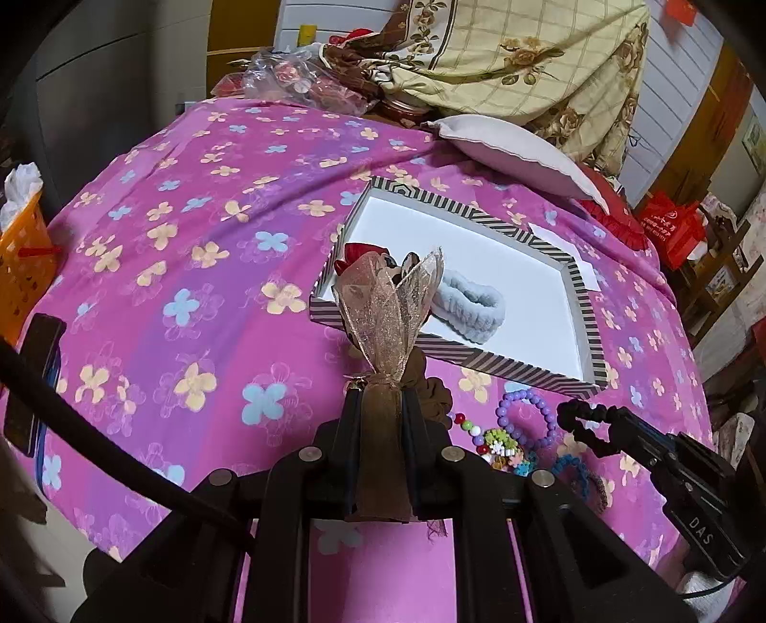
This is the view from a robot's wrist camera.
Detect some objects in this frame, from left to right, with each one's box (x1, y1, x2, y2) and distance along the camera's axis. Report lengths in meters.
1. striped box lid: [309, 176, 608, 399]; 0.248 m
2. white pillow: [428, 114, 609, 214]; 0.448 m
3. purple bead bracelet: [496, 390, 556, 450]; 0.252 m
4. blue bead bracelet: [551, 454, 590, 501]; 0.237 m

